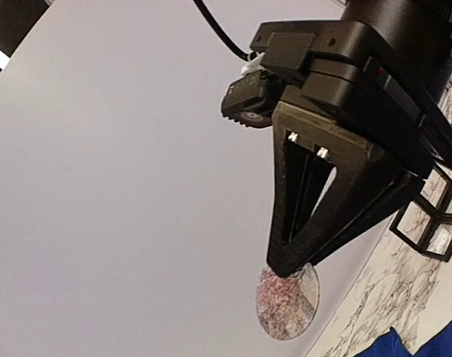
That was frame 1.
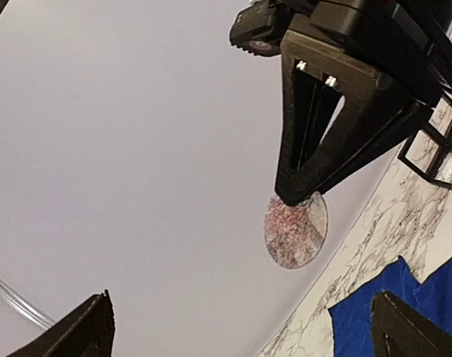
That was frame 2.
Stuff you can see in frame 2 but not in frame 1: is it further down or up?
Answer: down
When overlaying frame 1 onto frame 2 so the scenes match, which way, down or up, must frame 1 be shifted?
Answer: up
